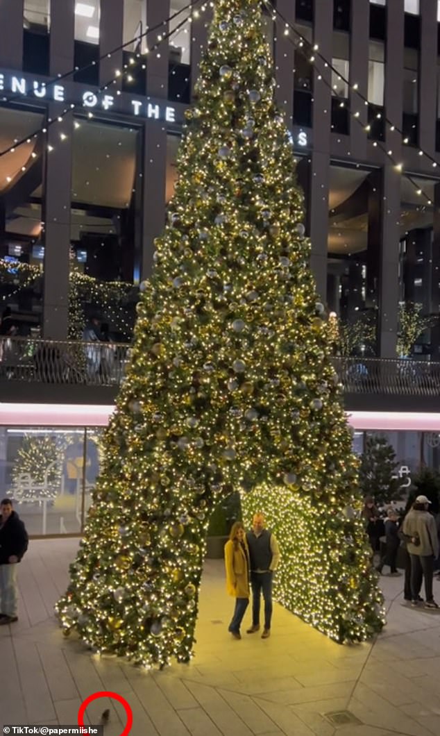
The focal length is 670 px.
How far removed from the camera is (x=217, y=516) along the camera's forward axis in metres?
13.1

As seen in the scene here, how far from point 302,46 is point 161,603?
17.5m

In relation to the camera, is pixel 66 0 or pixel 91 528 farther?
pixel 66 0

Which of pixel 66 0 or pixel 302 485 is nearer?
pixel 302 485

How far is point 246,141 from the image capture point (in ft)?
26.2

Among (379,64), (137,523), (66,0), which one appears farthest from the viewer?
(379,64)

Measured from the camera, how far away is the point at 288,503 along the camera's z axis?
8992 mm

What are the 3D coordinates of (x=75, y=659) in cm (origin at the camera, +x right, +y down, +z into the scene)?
(-155, 314, 721)

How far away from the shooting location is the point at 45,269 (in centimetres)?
1817

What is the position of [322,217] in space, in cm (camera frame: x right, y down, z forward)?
(321, -471, 2105)

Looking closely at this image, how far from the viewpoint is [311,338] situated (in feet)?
26.7

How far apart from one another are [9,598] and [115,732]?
11.4 feet

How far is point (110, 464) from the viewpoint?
783 cm

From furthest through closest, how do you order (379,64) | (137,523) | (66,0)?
(379,64)
(66,0)
(137,523)

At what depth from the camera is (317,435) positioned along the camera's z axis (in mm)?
7941

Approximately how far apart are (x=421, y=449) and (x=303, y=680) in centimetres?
1418

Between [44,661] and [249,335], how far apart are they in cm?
418

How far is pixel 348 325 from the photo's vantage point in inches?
993

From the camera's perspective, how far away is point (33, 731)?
5445 mm

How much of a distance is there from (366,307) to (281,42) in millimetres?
8967

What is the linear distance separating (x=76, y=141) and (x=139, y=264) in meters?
4.46

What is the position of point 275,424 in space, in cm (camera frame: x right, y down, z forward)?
(64, 66, 778)
